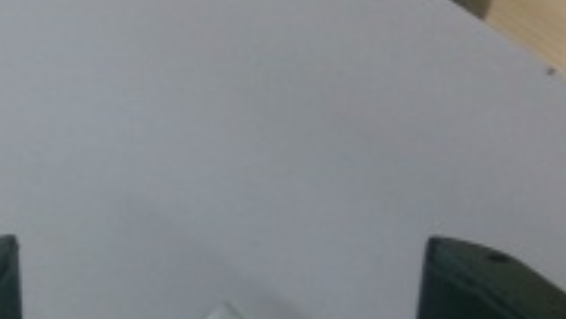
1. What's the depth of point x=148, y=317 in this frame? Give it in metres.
0.131 m
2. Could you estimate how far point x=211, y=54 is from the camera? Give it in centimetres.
16.3 cm
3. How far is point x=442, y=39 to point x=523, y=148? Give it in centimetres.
3.3 cm
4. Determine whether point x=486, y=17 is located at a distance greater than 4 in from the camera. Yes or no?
Yes
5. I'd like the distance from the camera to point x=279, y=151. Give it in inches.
6.1 in
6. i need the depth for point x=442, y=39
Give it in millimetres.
177 mm
